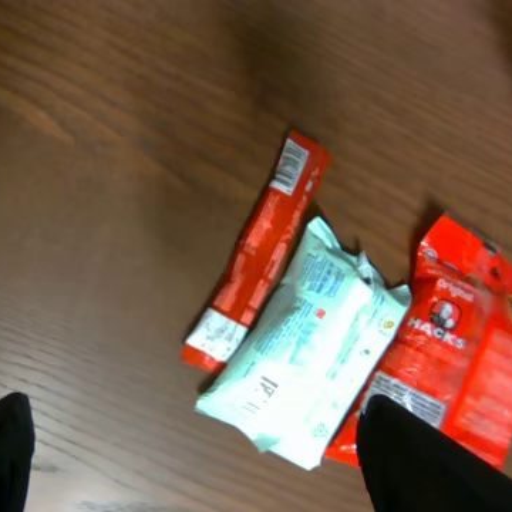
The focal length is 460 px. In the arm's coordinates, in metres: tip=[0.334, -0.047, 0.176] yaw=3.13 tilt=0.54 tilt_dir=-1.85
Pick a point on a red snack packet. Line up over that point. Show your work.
Red snack packet: at (460, 369)
Where the gripper would land: (142, 330)
Error right in the picture ≈ 0.184 m
Error up in the picture ≈ -0.020 m
Picture right, in the arm's axes = (cos(yaw), sin(yaw)) = (cos(3.13), sin(3.13)) = (-1.000, 0.012)
Picture up, in the arm's axes = (-sin(yaw), cos(yaw)) = (-0.012, -1.000)
Move = error right · picture right + error up · picture up = 0.184 · (-1.000, 0.012) + (-0.020) · (-0.012, -1.000) = (-0.184, 0.022) m
Goal = tip + move = (0.334, -0.047) + (-0.184, 0.022) = (0.150, -0.025) m
Length of the move = √((-0.184)² + 0.022²) = 0.185 m
Lined up before the move (within 0.02 m)? 0.185 ≥ 0.02, so no
